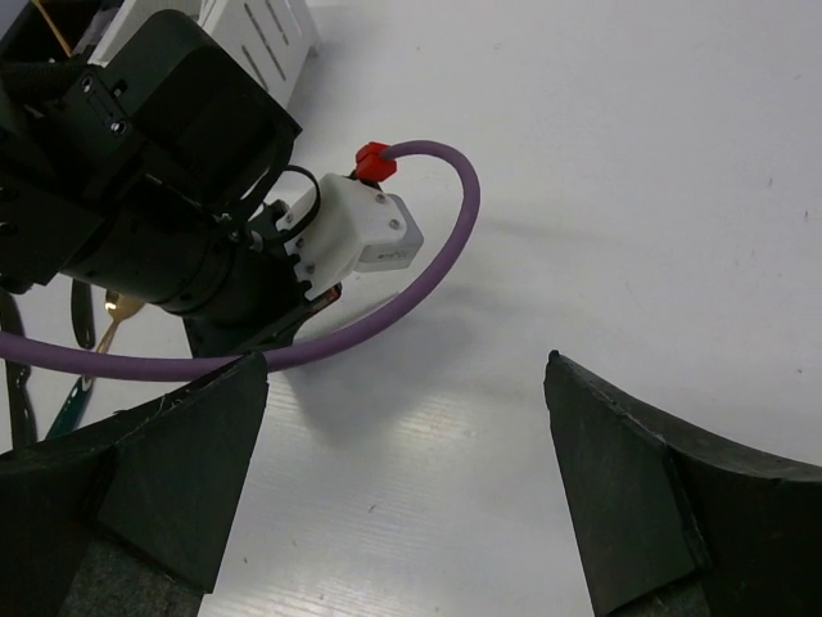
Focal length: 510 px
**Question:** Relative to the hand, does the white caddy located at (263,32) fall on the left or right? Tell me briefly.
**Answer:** Left, I think.

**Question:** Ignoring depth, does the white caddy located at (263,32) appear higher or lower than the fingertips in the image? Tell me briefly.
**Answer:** The white caddy located at (263,32) is higher in the image.

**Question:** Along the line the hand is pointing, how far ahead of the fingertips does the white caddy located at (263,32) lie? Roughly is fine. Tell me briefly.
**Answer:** Looks like 39 cm.

